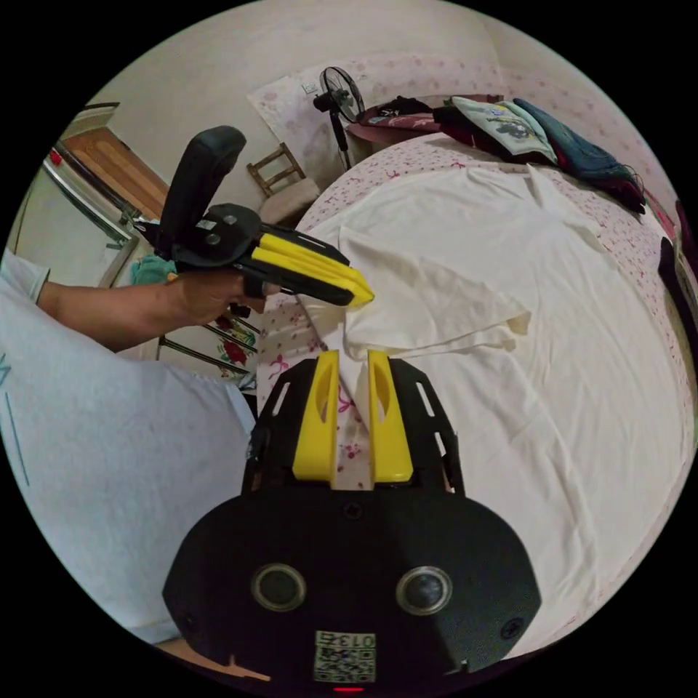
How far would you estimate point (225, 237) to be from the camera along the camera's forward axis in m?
0.114

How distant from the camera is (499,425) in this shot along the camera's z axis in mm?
126

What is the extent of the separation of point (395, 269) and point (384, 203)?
0.145 meters

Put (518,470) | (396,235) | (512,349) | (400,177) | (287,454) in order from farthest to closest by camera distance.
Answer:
(400,177) > (396,235) > (512,349) > (518,470) > (287,454)

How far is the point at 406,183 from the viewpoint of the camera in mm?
260

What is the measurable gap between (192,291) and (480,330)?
0.239 meters

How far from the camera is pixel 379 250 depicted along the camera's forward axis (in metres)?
0.220

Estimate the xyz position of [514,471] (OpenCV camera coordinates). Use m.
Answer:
(0.123, 0.087, 0.109)

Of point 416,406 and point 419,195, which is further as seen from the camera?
point 419,195

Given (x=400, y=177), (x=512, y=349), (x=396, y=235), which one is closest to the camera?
(x=512, y=349)

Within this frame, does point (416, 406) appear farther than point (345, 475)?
No

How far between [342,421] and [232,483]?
0.424 feet

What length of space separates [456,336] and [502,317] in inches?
1.87

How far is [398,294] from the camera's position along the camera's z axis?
0.626ft

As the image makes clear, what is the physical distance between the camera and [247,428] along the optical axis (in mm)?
218

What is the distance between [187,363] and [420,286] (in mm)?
512

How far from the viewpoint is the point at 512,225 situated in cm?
17.3

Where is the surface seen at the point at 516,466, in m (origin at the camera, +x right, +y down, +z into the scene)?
(0.124, 0.083, 0.110)

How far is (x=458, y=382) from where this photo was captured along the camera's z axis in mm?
148

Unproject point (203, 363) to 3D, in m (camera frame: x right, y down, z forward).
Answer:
(-0.377, 0.019, 0.444)

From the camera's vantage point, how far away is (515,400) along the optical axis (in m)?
0.126

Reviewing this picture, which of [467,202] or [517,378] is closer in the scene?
[517,378]

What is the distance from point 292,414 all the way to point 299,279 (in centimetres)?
9.5
